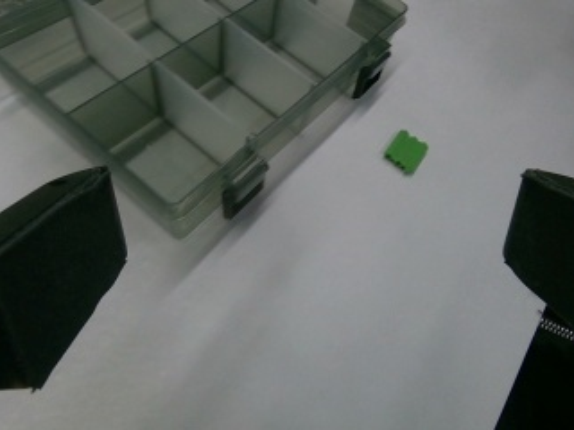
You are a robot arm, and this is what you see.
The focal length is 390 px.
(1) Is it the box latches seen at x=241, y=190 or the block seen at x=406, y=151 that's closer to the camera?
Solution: The box latches
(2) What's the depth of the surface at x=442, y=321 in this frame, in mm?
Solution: 195 mm
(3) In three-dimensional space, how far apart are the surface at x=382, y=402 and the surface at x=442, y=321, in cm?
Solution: 5.1 cm
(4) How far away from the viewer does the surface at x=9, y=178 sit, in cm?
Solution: 19.0 cm
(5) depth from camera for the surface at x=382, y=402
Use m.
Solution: 0.174 m
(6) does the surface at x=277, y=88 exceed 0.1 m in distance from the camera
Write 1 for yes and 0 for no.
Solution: 1
